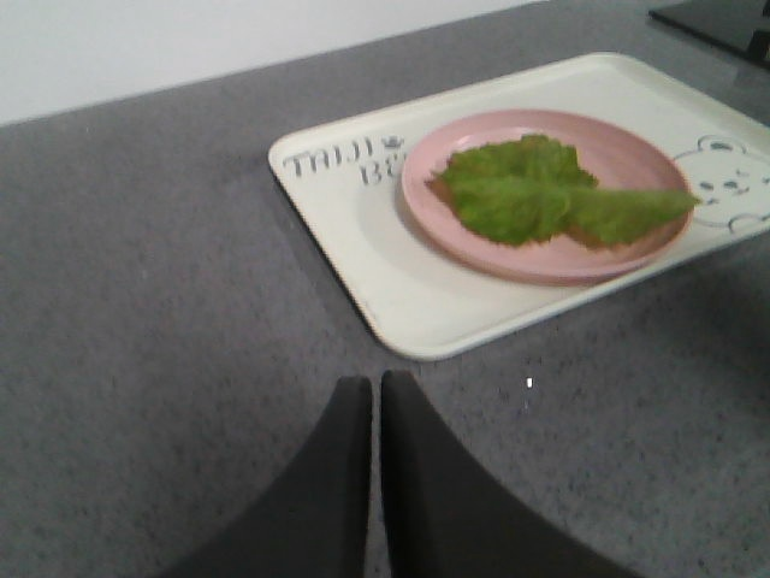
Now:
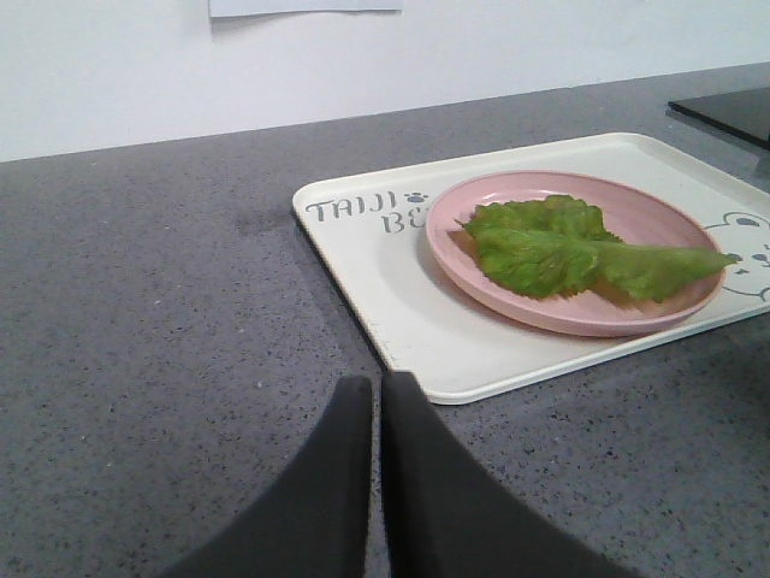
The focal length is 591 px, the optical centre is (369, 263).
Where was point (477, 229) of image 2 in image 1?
[453, 178]
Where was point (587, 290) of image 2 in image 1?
[561, 234]
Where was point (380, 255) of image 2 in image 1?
[359, 209]
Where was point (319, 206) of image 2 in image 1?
[296, 160]
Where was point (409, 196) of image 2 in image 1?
[386, 142]
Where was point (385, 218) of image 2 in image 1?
[363, 168]
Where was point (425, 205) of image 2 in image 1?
[402, 151]
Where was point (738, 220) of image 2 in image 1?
[711, 145]
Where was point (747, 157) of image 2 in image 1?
[726, 70]
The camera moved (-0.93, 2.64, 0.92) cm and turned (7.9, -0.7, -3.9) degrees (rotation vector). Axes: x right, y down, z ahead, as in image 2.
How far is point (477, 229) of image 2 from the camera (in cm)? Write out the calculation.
Same point in image 1: (453, 178)
Lens distortion: small
Corrected for the turn = (453, 178) rotated by (-7.9, 0.7, 3.9) degrees = (462, 266)
Parallax in y = 266 - 229 = 37 px
Pixels from centre = 266 - 263 = 3 px
Depth = (focal length * move down - pixels from centre * move ahead) / parallax = (591 * 2.64 - 3 * 0.92) / 37 = (1560.24 - 2.76) / 37 = 1557.48 / 37 = 42.1 cm
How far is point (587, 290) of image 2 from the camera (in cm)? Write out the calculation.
Same point in image 1: (561, 234)
Lens distortion: small
Corrected for the turn = (561, 234) rotated by (-7.9, 0.7, 3.9) degrees = (569, 329)
Parallax in y = 329 - 290 = 39 px
Pixels from centre = 329 - 263 = 66 px
Depth = (focal length * move down - pixels from centre * move ahead) / parallax = (591 * 2.64 - 66 * 0.92) / 39 = (1560.24 - 60.72) / 39 = 1499.52 / 39 = 38.4 cm
